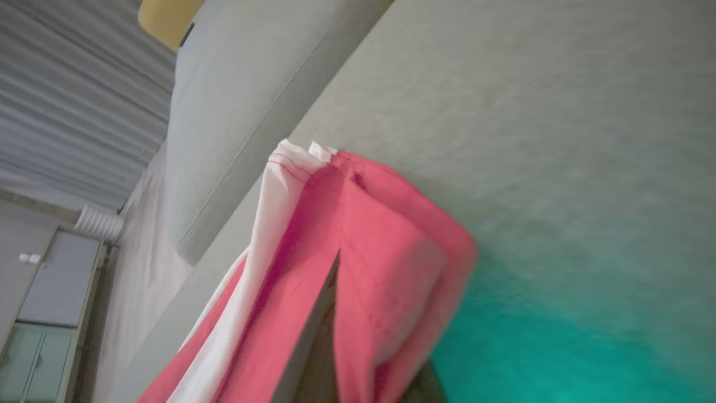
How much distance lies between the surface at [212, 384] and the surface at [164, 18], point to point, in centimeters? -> About 270.7 cm apart.
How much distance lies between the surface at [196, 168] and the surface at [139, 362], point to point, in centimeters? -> About 30.0 cm apart.
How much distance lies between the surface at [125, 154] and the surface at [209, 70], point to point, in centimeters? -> About 327.5 cm apart.
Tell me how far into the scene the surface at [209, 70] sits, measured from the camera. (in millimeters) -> 615 mm, roughly.
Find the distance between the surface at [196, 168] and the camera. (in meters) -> Looks like 0.453 m.
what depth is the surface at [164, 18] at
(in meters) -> 1.901 m or so.
